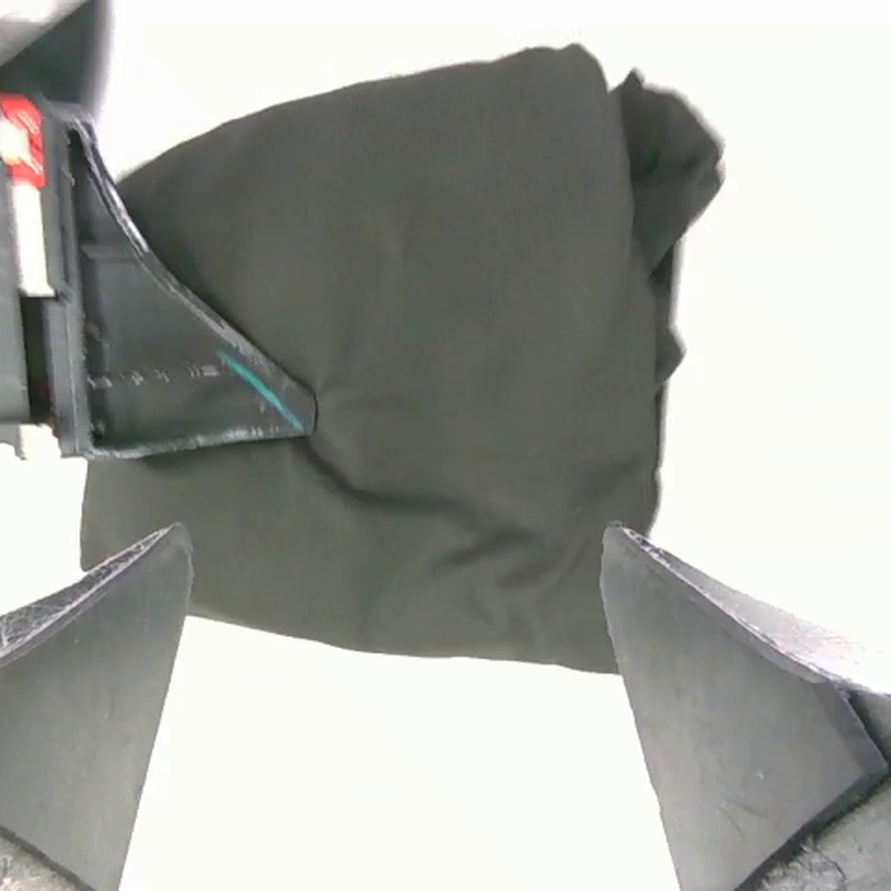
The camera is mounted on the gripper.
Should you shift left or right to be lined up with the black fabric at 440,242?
right
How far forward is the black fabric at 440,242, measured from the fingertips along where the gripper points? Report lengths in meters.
0.141 m
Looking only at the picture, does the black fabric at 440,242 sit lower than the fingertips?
no
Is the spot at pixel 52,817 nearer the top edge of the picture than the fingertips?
no
